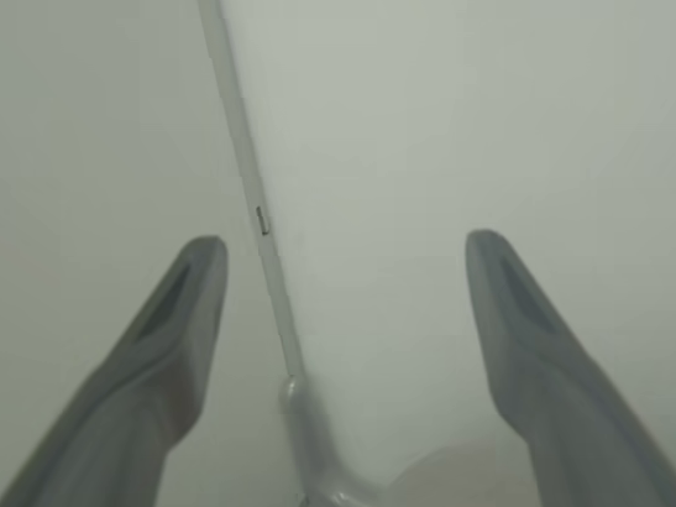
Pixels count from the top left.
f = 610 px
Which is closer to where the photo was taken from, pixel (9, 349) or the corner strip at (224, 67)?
pixel (9, 349)
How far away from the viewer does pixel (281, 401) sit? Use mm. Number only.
766
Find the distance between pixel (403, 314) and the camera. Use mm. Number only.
684
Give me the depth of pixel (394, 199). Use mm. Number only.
627
